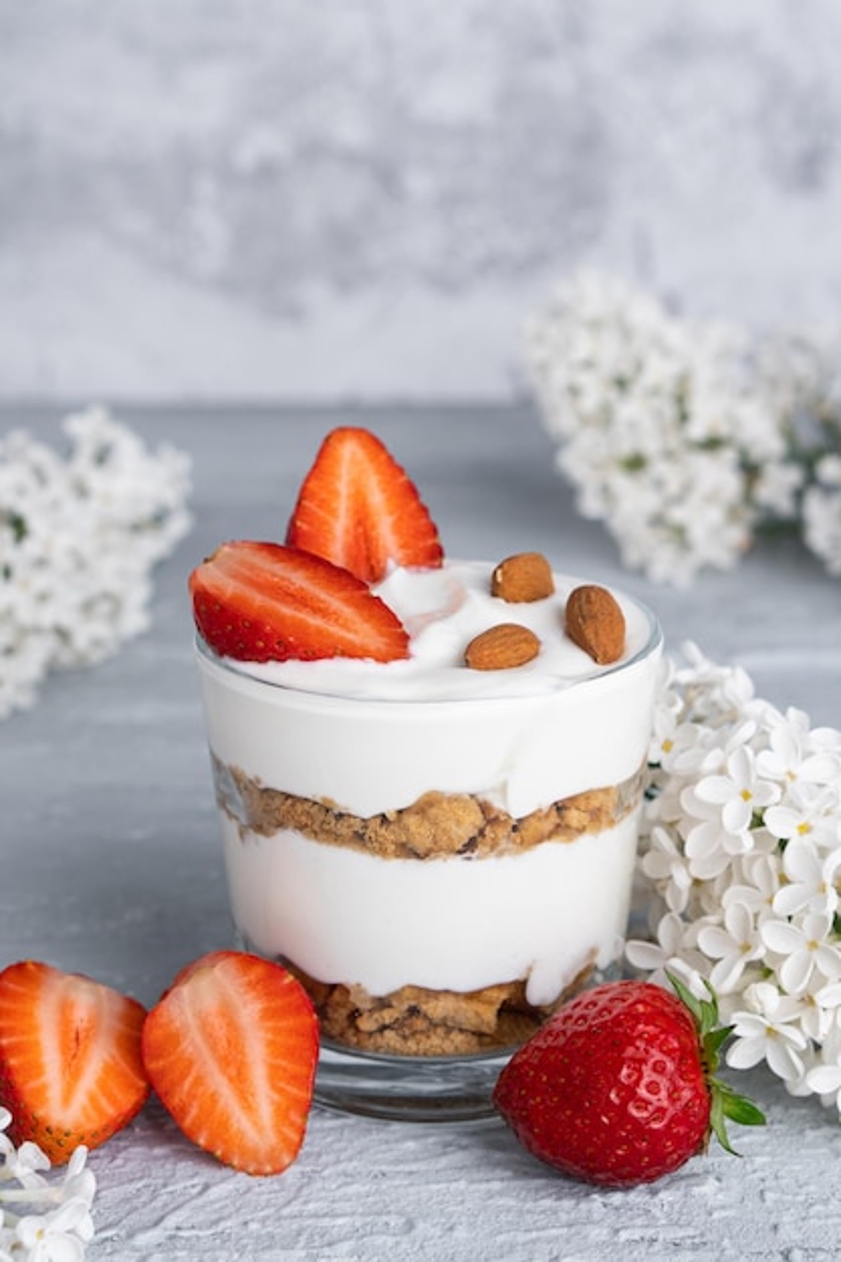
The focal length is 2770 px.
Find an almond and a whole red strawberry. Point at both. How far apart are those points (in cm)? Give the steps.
Almond: at (501, 648), depth ≈ 46.9 cm
Whole red strawberry: at (622, 1085), depth ≈ 44.9 cm
Difference in the image plane ≈ 7.3 cm
Depth difference = 46.9 − 44.9 = 2.0 cm
Straight-line distance = √(difference in the image plane² + depth difference²) = √(7.3² + 2.0²) = 7.6 cm
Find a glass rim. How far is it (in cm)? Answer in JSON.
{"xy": [424, 702], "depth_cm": 45.6}
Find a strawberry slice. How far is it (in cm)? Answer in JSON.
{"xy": [234, 1059], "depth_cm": 46.4}
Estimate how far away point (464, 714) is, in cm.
45.6
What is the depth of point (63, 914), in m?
0.578
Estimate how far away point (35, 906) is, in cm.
58.2
